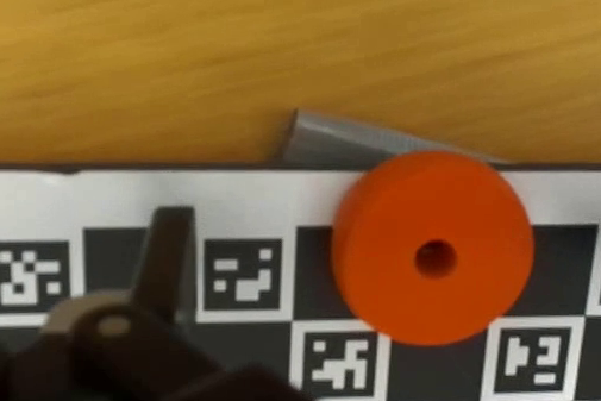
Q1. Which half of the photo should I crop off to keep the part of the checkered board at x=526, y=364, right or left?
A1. left

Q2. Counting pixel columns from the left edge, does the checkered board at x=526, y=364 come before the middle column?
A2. no

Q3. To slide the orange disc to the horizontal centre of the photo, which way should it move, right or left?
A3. left

